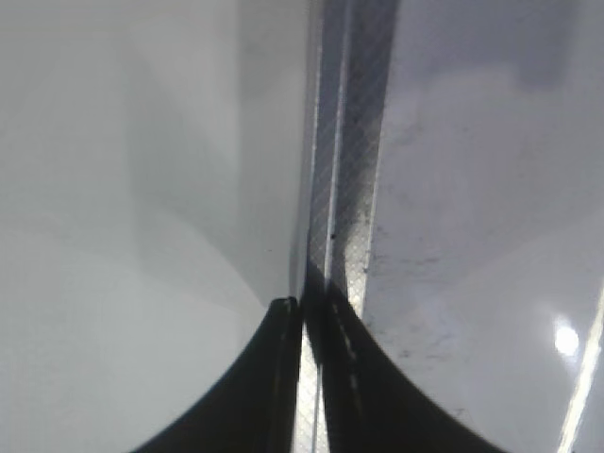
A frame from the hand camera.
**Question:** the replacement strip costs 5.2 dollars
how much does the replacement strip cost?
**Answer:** the replacement strip costs 5.2 dollars.

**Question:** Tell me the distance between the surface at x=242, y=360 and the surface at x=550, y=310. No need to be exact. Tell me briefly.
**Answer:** Around 4 inches.

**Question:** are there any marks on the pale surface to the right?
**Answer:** yes, it has some small dark smudges and specks on it.

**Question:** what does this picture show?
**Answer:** a blurry close-up of dark gripper tips at a long grey strip running between pale flat surfaces.

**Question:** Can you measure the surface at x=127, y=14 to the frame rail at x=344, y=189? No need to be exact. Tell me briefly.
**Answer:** Roughly 2 inches in a straight line.

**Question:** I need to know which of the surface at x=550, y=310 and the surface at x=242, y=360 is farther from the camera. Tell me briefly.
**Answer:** the surface at x=550, y=310

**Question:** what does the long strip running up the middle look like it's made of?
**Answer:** metal, by the look of it

